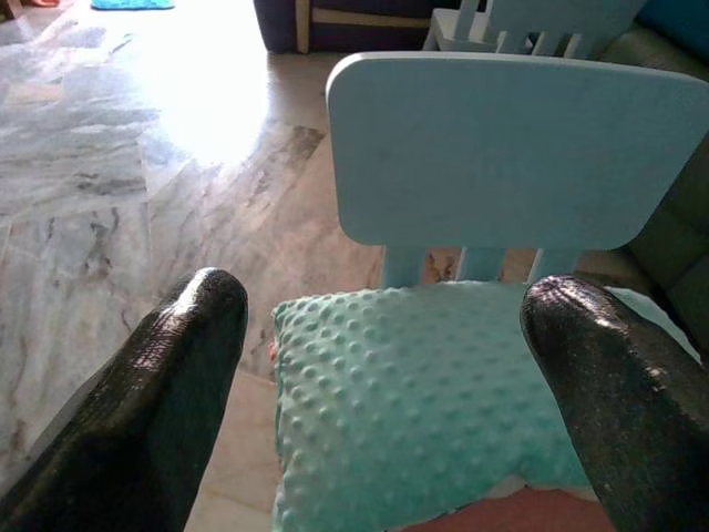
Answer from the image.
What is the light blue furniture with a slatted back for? Sitting on
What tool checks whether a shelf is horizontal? A spirit level
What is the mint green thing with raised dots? A pillow or cushion
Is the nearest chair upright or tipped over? The nearest chair is standing upright.
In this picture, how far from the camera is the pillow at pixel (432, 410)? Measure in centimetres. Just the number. 36
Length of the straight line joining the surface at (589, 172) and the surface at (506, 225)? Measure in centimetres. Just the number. 10
